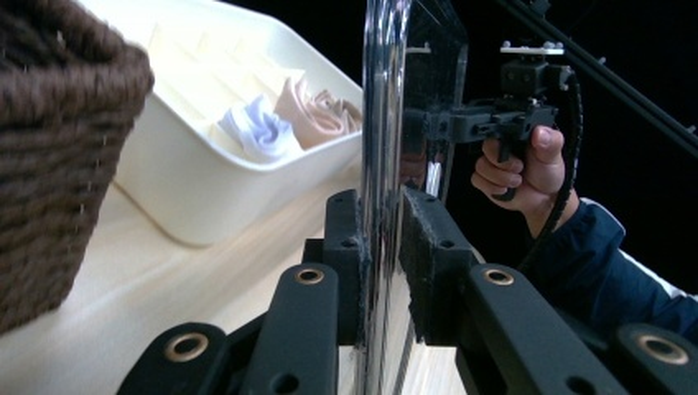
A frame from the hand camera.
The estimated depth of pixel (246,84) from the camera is 349 millimetres.
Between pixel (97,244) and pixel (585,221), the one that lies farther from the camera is pixel (585,221).
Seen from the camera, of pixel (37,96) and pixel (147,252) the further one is pixel (147,252).
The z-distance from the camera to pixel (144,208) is 213 millimetres.
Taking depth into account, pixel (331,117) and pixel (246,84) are 105 millimetres apart.
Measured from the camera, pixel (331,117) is 305 millimetres away.
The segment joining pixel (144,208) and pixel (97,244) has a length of 34 millimetres.
